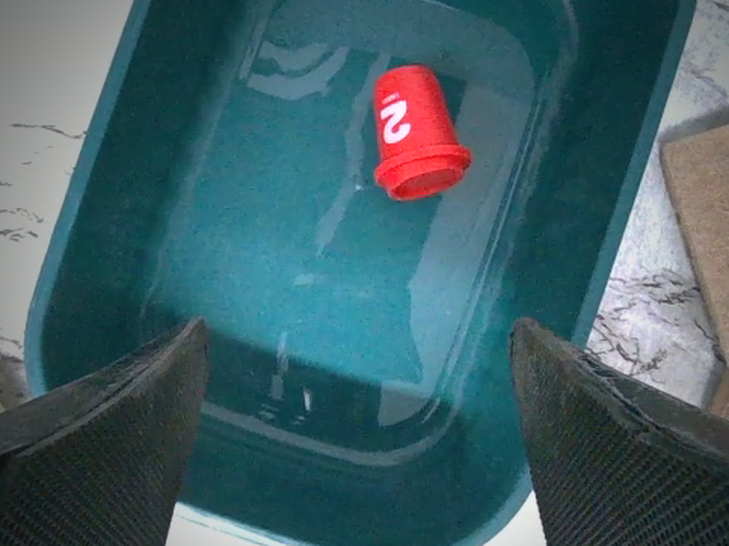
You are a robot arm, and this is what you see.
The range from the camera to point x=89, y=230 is 18.6 cm.
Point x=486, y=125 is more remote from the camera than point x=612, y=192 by 5.6 cm.
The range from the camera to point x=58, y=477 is 7.6 cm.
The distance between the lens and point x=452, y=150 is 21.1 cm.
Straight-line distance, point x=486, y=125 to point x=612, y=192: 7.2 cm.
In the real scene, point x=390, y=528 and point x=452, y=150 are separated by 13.2 cm, point to point.
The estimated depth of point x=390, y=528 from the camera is 19.7 cm.
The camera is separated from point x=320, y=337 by 24.2 cm.
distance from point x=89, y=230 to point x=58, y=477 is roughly 12.6 cm
